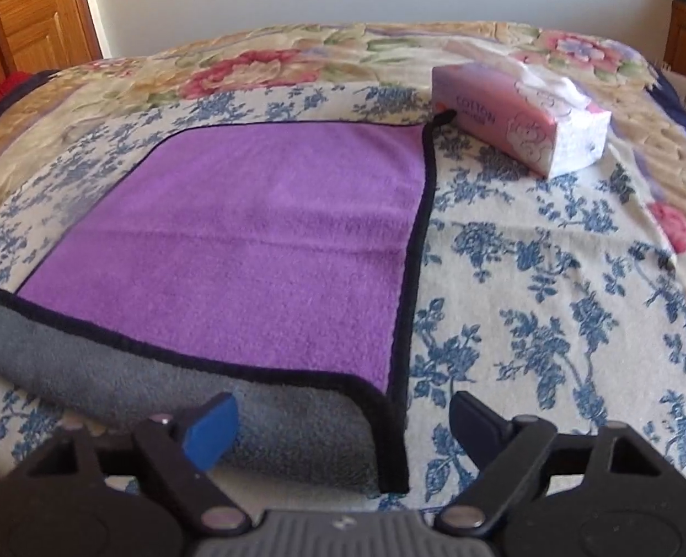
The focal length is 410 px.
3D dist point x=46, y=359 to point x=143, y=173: 228 mm
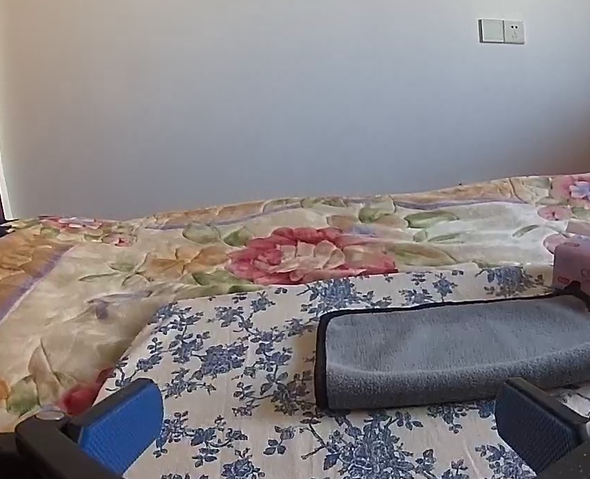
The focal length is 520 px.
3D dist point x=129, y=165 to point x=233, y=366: 1532 mm
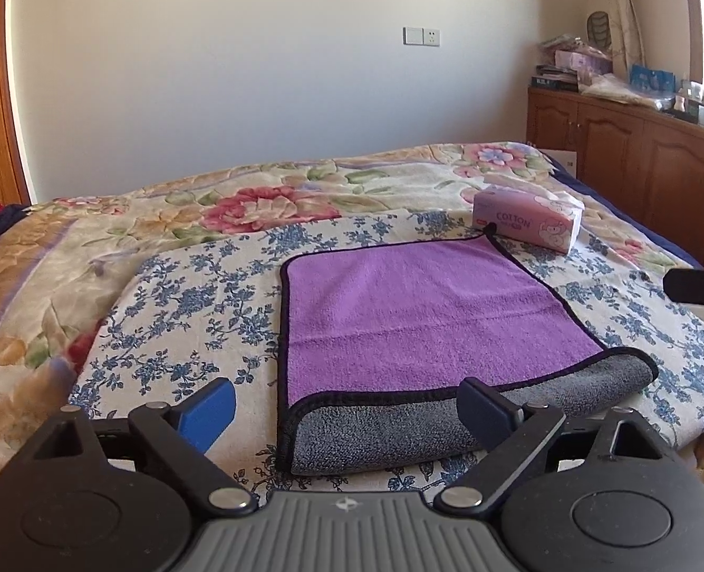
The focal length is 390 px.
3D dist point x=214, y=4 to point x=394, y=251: 1521 mm
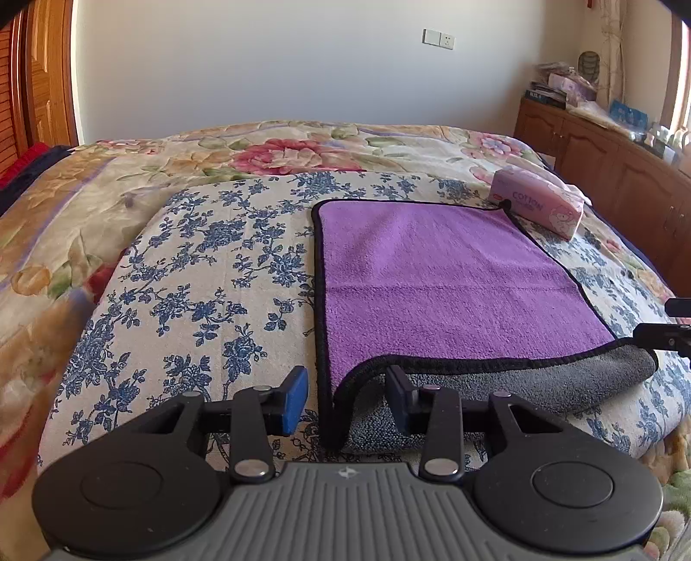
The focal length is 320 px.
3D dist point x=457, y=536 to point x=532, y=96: 2086 mm
